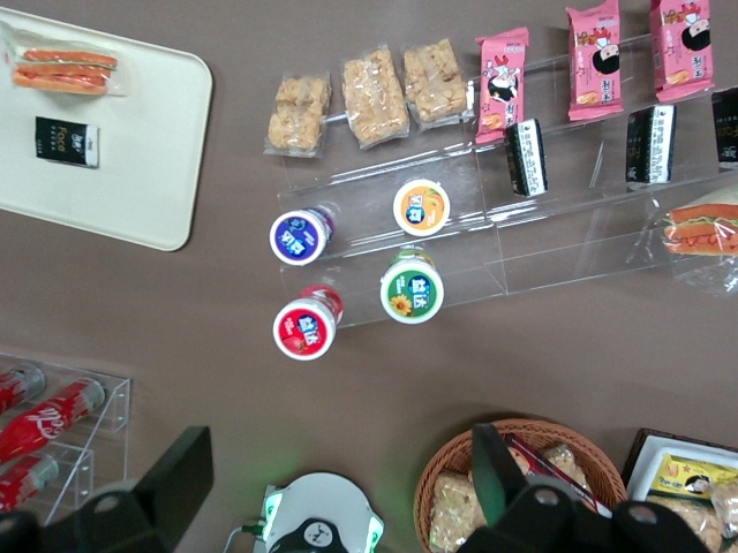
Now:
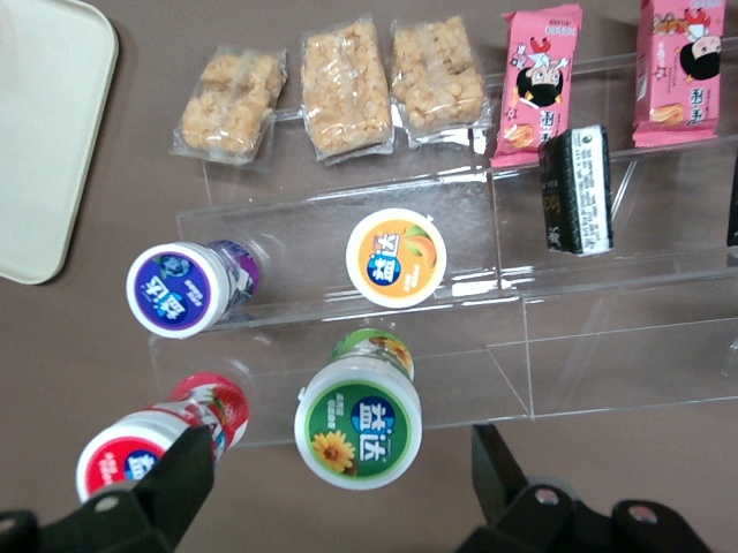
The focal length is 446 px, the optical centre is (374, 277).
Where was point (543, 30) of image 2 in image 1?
[502, 50]
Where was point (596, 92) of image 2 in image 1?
[547, 81]
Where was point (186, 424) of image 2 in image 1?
[322, 303]
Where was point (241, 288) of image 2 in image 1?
[327, 235]
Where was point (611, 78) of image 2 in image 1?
[557, 70]
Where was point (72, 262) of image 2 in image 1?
[193, 233]
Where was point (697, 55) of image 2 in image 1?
[604, 58]
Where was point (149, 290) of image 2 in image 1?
[283, 239]
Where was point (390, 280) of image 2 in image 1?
[419, 220]
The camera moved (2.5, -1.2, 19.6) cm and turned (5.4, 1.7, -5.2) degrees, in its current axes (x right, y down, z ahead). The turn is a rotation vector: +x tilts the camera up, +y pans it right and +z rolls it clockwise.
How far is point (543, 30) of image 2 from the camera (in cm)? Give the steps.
Match in image 1: (502, 50)
Lens distortion: small
Corrected for the turn = (502, 50) rotated by (-5.4, -1.7, 5.2) degrees = (500, 113)
Shift in y = 113 - 30 = 83 px
Pixels from centre = 113 - 277 = -164 px
Depth = (focal length * move down - pixels from centre * move ahead) / shift = (446 * (-1.2) - (-164) * 19.6) / 83 = (-535.2 - (-3214.4)) / 83 = 2679.2 / 83 = 32.3 cm
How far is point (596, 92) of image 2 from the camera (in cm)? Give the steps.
Match in image 1: (547, 81)
Lens distortion: small
Corrected for the turn = (547, 81) rotated by (-5.4, -1.7, 5.2) degrees = (541, 146)
Shift in x = 541 - 596 = -55 px
Pixels from centre = 541 - 374 = 167 px
Depth = (focal length * move right - pixels from centre * move ahead) / shift = (446 * 2.5 - 167 * 19.6) / (-55) = (1115 - 3273.2) / (-55) = -2158.2 / (-55) = 39.2 cm
